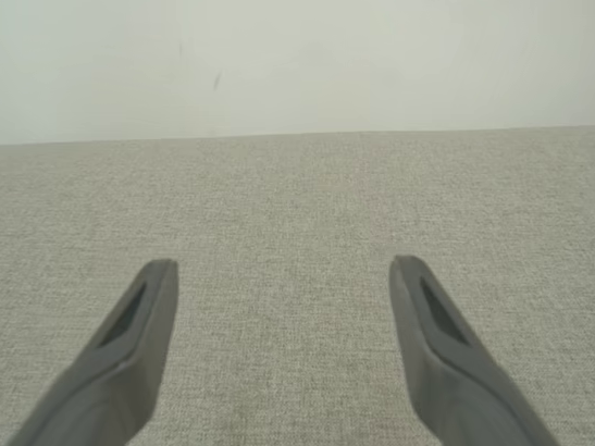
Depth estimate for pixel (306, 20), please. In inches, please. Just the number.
21.9
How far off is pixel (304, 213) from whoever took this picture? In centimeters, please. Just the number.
31.0
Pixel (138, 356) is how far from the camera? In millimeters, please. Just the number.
87
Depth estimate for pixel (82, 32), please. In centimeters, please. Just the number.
57.7
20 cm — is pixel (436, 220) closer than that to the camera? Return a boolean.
false
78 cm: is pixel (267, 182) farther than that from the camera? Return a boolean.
false
